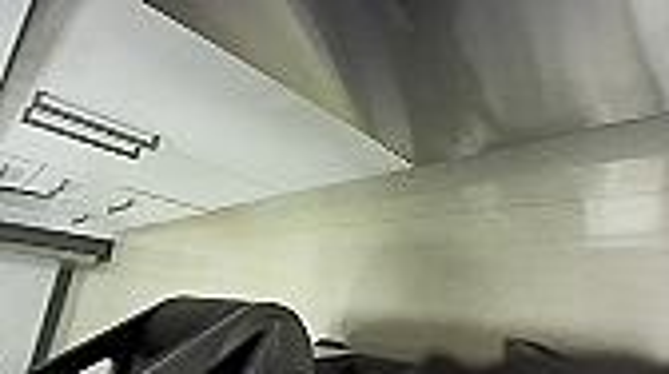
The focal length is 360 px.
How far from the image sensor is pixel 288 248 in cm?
122.4

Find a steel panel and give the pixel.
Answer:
(499, 81)

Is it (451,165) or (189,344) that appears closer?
(189,344)

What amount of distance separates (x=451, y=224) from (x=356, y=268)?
296 mm

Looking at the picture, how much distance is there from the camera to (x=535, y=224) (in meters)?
0.740

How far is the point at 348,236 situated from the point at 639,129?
70.0 centimetres

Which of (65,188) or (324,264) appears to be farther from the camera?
(65,188)

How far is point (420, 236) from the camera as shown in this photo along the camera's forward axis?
897 millimetres

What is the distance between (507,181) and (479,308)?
28.4 cm

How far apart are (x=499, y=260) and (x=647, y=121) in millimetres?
373

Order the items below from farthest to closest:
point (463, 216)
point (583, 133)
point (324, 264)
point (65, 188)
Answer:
point (65, 188) → point (324, 264) → point (463, 216) → point (583, 133)

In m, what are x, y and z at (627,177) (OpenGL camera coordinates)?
(0.542, 0.017, -0.662)

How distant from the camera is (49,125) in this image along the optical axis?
0.782m

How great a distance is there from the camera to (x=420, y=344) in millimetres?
822

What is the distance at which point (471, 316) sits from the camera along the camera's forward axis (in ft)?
2.530

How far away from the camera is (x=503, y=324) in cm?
73.0

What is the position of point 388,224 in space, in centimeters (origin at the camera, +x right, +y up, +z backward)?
(14.8, -10.4, -97.1)

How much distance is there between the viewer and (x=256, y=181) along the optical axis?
1055 mm
